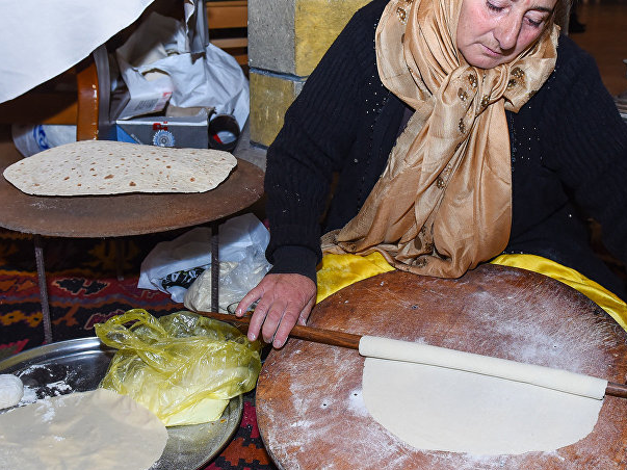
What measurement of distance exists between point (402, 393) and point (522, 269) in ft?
1.51

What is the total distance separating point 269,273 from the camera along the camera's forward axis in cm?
138

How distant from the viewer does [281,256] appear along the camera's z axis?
1427 mm

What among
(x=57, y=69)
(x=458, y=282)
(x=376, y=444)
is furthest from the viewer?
(x=57, y=69)

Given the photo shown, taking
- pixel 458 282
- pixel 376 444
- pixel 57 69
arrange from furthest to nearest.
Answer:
pixel 57 69, pixel 458 282, pixel 376 444

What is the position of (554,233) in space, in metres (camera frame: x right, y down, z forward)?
(0.55, 0.00, 1.66)

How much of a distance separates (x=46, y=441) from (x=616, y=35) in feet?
21.5

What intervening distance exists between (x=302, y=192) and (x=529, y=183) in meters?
0.51

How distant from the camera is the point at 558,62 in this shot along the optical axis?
1511 mm

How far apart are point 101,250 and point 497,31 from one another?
1.64 m

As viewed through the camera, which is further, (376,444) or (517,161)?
(517,161)

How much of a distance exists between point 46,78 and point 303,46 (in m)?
0.79

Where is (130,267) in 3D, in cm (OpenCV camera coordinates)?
(-59, 11, 237)

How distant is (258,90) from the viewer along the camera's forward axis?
98.7 inches

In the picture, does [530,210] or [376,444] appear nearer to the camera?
[376,444]

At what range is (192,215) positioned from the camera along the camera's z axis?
5.15ft

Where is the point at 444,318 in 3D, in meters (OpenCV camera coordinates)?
(0.23, 0.15, 1.27)

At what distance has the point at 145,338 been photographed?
1.67m

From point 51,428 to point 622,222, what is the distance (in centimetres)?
123

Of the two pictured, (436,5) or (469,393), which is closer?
(469,393)

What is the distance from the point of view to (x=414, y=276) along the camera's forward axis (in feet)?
4.67

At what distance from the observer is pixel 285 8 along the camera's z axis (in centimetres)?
227

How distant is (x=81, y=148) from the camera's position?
1934mm
